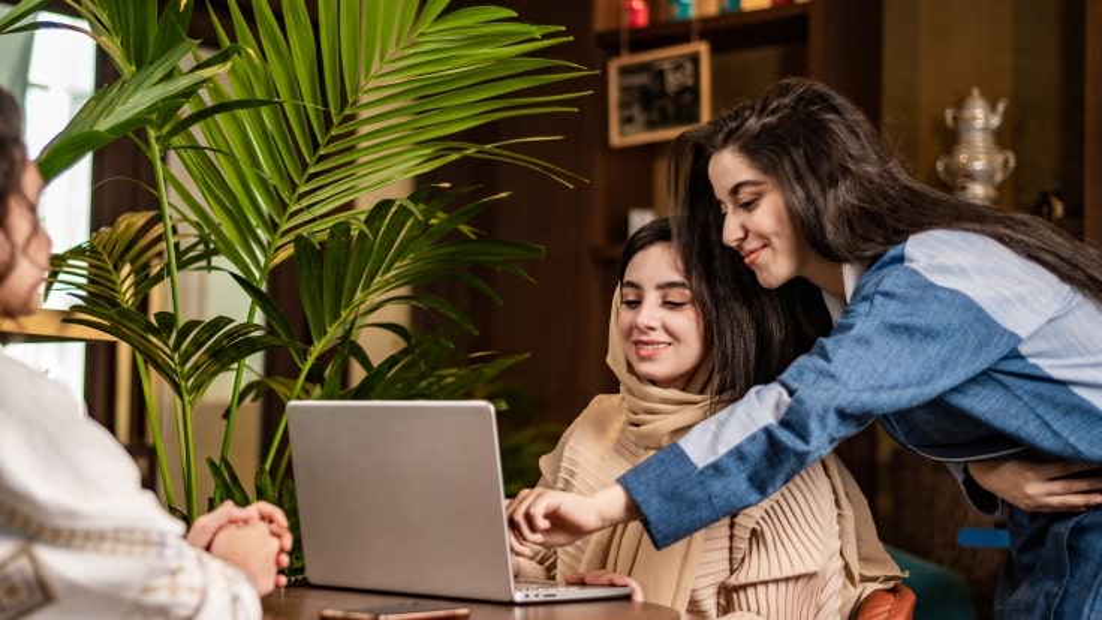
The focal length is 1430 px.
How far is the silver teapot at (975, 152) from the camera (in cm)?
392.8
